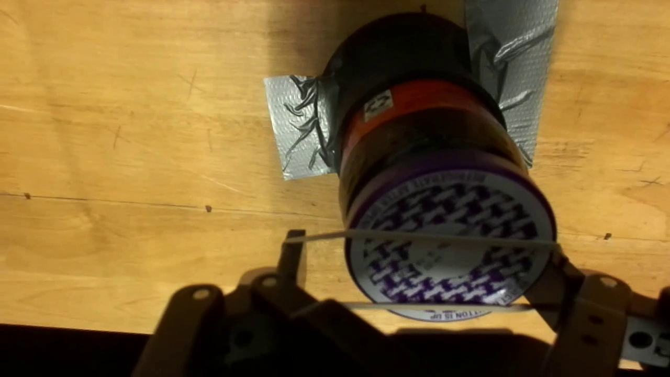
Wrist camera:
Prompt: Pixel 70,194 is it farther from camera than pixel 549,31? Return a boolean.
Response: True

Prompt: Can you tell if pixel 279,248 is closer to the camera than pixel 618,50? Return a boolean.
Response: False

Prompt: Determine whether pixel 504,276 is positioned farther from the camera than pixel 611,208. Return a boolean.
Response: False

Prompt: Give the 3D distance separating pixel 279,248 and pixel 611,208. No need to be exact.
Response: 24 cm

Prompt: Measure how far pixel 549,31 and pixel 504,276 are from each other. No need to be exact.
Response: 15 cm

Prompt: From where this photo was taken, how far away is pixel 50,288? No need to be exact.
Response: 33 cm

